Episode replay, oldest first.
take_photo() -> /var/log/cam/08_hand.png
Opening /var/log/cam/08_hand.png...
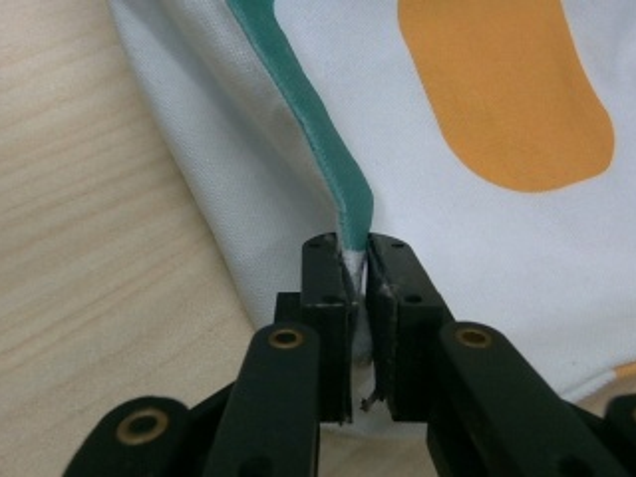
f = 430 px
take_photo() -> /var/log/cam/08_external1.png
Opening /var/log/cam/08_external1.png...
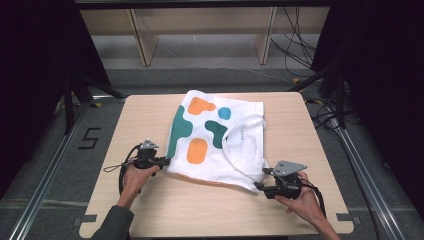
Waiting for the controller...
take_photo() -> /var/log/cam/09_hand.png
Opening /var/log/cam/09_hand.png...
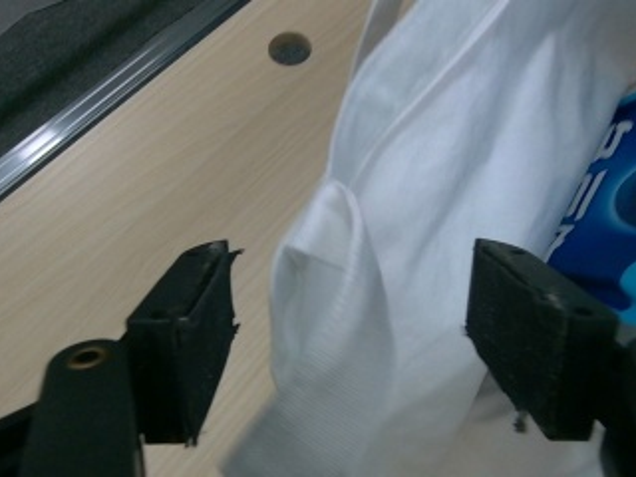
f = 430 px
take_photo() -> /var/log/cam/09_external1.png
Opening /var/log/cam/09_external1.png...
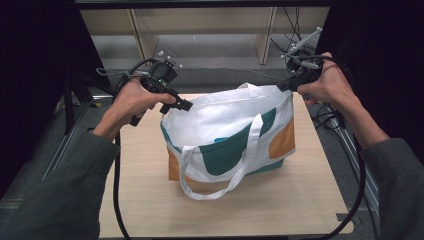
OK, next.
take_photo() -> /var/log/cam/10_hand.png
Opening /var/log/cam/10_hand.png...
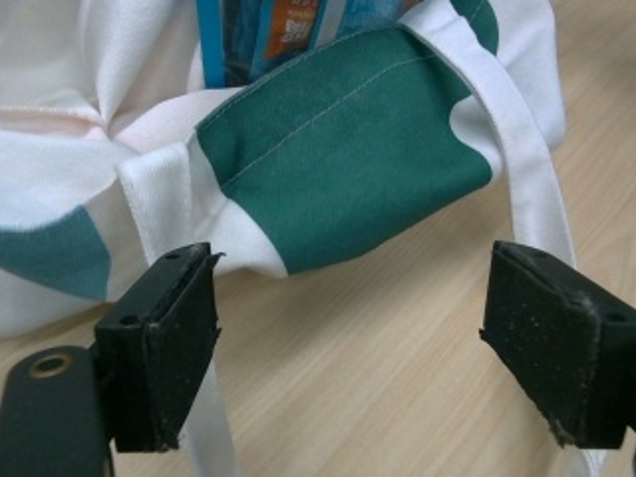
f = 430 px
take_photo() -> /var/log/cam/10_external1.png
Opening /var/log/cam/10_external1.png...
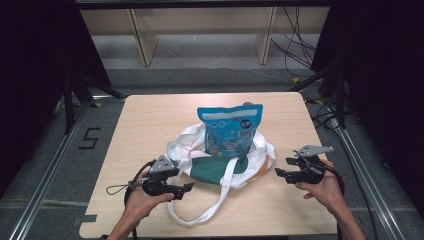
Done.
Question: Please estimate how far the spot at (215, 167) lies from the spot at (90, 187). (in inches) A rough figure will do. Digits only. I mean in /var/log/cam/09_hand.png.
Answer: 5

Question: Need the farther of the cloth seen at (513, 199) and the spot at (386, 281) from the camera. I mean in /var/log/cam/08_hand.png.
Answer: cloth seen at (513, 199)

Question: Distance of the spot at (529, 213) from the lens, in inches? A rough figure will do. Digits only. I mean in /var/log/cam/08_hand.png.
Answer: 7

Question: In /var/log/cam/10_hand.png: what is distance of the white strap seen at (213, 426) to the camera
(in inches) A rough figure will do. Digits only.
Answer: 6

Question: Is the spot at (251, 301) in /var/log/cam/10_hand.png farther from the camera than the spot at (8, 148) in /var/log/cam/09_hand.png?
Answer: No

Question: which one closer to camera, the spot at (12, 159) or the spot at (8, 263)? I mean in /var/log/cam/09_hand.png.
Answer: spot at (8, 263)

